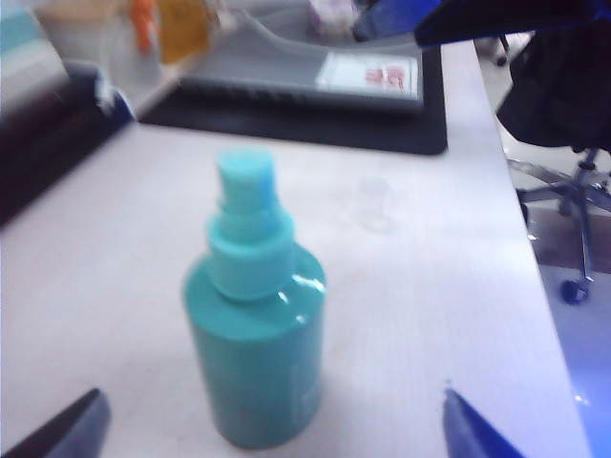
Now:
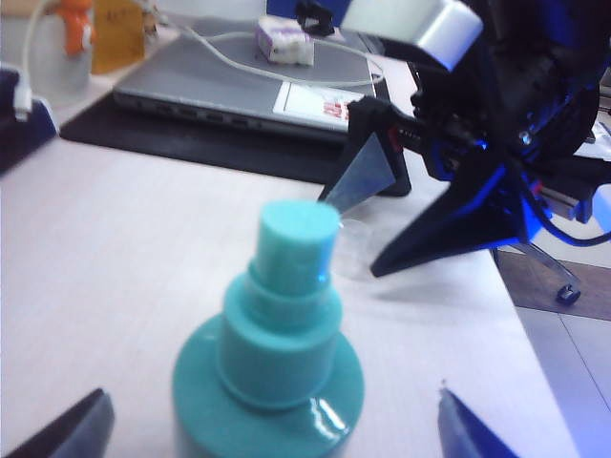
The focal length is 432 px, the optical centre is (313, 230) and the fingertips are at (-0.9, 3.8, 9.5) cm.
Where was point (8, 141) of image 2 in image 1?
[92, 127]
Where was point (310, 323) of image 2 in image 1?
[263, 236]
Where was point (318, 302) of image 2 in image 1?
[265, 219]
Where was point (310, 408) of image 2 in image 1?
[277, 302]
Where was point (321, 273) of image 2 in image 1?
[264, 199]
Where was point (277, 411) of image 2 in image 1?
[251, 303]
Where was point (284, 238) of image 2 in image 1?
[230, 173]
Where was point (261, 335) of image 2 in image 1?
[227, 245]
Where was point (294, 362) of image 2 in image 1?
[254, 263]
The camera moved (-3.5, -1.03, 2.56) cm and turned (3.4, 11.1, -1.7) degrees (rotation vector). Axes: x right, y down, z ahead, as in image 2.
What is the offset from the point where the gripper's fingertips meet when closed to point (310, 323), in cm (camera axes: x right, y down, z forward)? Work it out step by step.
Same point in image 1: (263, 236)
Lens distortion: small
With the camera's turn undone = (263, 236) rotated by (-3.4, -11.1, 1.7) degrees = (174, 260)
Shift in x = 174 − 310 = -136 px
Pixels from centre = 174 − 313 = -139 px
Depth = (focal length × move right − pixels from centre × move ahead) / shift = (432 × (-3.5) − (-139) × 2.56) / (-136) = (-1512 − (-355.84)) / (-136) = -1156.16 / (-136) = 8.5 cm
Right of the camera = (x − centre x) × depth / focal length = (310 − 313) × 8.5 / 432 = -0.1 cm
Down from the camera = (y − centre y) × depth / focal length = (323 − 230) × 8.5 / 432 = 1.8 cm
Offset = (right, down, depth) − fingertips = (-0.1, 1.8, 8.5) − (-0.9, 3.8, 9.5) = (0.8, -2.0, -1.0) cm
Between the fingers? no
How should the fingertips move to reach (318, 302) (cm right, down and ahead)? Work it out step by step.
Same point in image 1: (265, 219)
Lens distortion: small
With the camera's turn undone = (265, 219) rotated by (-3.4, -11.1, 1.7) degrees = (177, 242)
Shift in x = 177 − 318 = -141 px
Pixels from centre = 177 − 313 = -136 px
Depth = (focal length × move right − pixels from centre × move ahead) / shift = (432 × (-3.5) − (-136) × 2.56) / (-141) = (-1512 − (-348.16)) / (-141) = -1163.84 / (-141) = 8.3 cm
Right of the camera = (x − centre x) × depth / focal length = (318 − 313) × 8.3 / 432 = 0.1 cm
Down from the camera = (y − centre y) × depth / focal length = (302 − 230) × 8.3 / 432 = 1.4 cm
Offset = (right, down, depth) − fingertips = (0.1, 1.4, 8.3) − (-0.9, 3.8, 9.5) = (1.0, -2.4, -1.2) cm
Between the fingers? no
